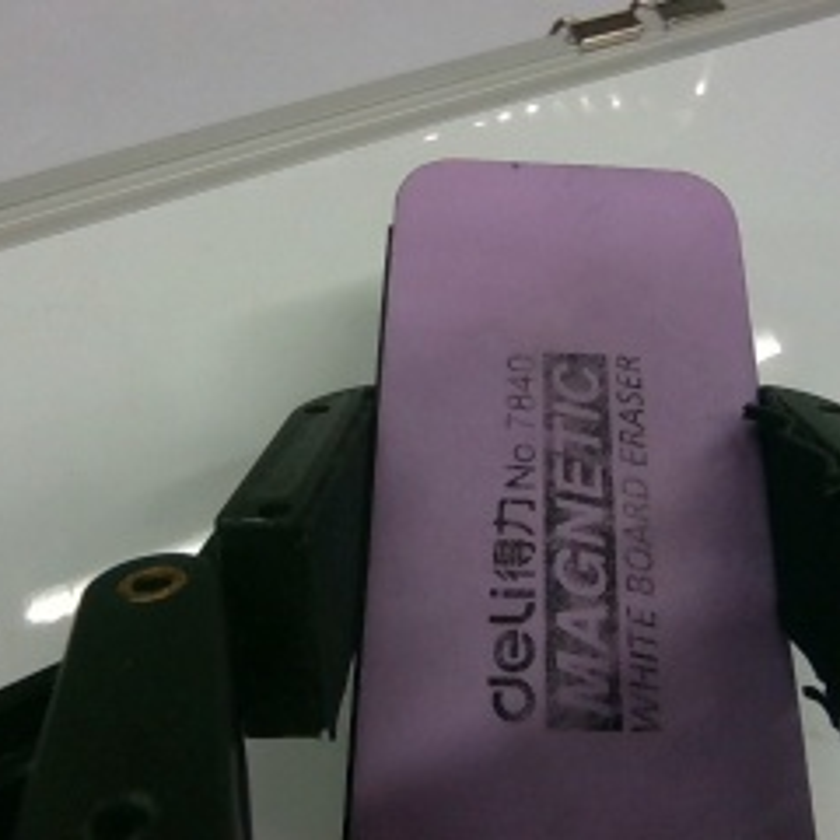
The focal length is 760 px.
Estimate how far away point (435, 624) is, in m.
0.081
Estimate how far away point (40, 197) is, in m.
0.170
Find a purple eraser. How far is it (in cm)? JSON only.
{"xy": [579, 708], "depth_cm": 7.9}
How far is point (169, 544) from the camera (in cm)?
13.9
